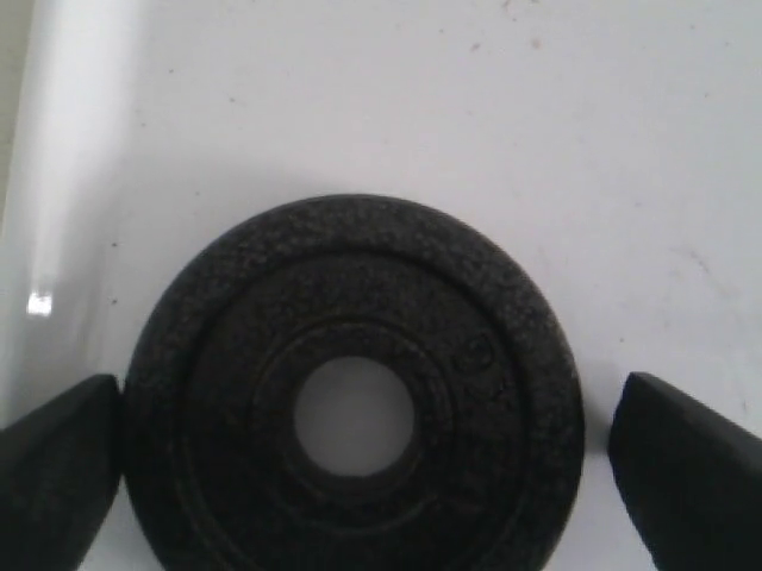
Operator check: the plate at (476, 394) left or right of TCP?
right
